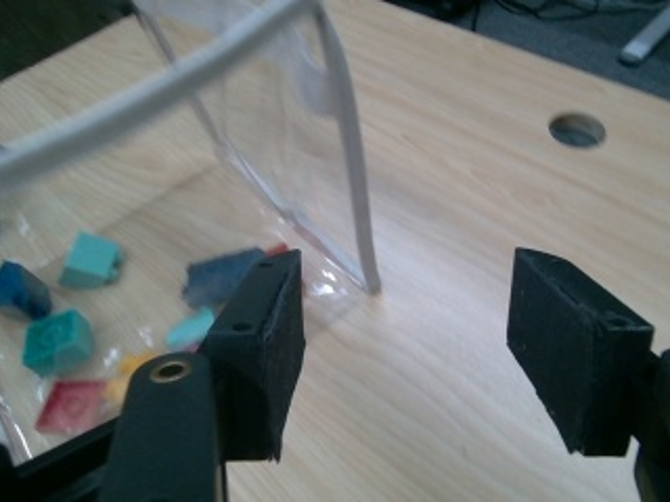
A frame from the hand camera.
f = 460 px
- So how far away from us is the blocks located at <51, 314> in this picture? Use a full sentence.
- The blocks located at <51, 314> has a depth from the camera of 349 millimeters.
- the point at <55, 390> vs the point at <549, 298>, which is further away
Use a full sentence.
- From the camera's viewpoint, the farther of the point at <55, 390> and the point at <549, 298> is the point at <55, 390>.
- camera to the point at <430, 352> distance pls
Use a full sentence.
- From the lens, the point at <430, 352> is about 294 millimeters away.
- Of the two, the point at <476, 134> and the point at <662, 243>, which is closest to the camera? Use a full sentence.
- Looking at the point at <476, 134> and the point at <662, 243>, the camera sits closer to the point at <662, 243>.
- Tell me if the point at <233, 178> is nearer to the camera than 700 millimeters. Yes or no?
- Yes.
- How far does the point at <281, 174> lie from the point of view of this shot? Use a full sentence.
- The depth of the point at <281, 174> is 404 millimeters.
